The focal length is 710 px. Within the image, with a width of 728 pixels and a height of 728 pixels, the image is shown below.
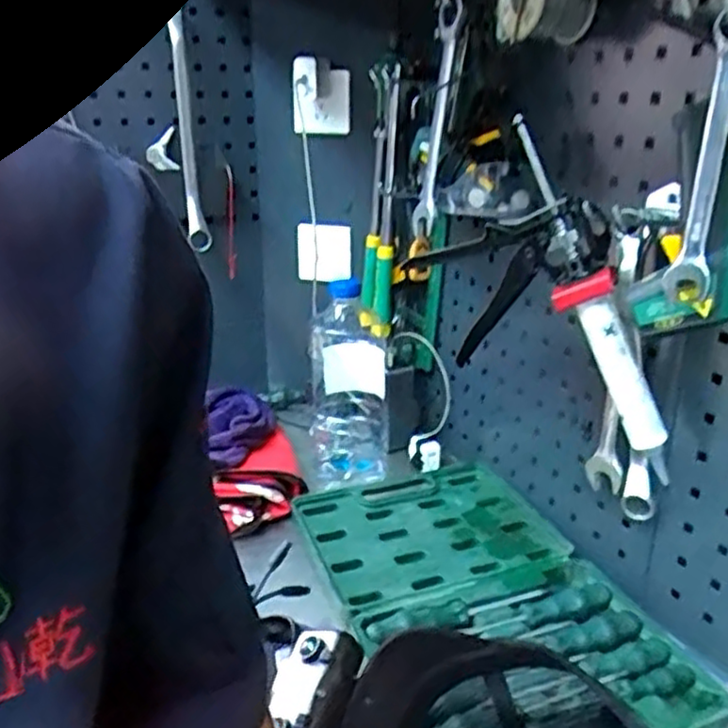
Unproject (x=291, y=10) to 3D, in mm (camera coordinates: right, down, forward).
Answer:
(-97, -474, 953)

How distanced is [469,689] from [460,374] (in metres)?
0.446

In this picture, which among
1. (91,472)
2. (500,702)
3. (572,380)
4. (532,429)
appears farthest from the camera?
(532,429)

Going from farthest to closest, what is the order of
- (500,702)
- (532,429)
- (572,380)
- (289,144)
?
(289,144) → (532,429) → (572,380) → (500,702)

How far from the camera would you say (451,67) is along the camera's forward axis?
721 mm

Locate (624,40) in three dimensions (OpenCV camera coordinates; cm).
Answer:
(21.3, -26.4, 57.7)

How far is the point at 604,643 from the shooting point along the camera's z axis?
2.133 ft

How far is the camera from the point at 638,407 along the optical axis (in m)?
0.624

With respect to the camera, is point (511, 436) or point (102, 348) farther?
point (511, 436)

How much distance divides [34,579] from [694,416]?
579 mm

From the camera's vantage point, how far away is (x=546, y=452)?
82.9 cm

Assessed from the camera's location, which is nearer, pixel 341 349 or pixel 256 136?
pixel 341 349

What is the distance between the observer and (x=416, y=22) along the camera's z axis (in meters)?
0.801

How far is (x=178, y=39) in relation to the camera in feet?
2.899

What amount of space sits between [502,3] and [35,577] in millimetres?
620

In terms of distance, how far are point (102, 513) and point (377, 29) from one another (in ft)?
2.615

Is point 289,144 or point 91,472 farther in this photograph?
point 289,144

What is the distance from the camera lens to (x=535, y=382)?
83.1 centimetres

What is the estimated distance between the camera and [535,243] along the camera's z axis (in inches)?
23.82

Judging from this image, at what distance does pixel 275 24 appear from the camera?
965 millimetres

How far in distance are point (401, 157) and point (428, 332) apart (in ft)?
0.795

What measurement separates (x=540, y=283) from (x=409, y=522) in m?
0.315

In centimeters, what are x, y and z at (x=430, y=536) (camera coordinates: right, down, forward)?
(7.7, 19.8, 81.9)
